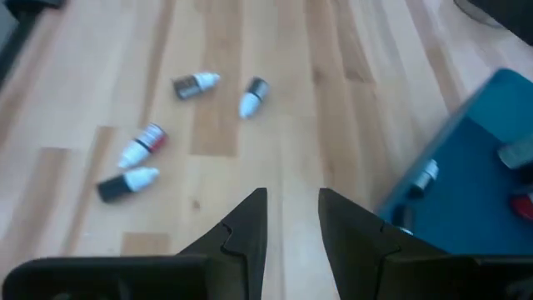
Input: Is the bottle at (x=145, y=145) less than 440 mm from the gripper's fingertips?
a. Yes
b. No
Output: a
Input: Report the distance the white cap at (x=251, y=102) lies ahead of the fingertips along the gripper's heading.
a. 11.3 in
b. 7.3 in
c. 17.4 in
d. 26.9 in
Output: b
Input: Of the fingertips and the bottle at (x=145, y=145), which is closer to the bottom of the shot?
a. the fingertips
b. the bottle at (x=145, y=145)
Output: a
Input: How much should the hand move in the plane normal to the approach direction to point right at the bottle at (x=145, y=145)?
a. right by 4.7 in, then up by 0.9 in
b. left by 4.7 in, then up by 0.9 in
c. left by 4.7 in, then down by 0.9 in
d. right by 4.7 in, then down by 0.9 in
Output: c
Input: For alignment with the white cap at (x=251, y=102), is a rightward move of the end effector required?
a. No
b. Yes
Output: a
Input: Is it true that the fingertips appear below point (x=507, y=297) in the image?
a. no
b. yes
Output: a
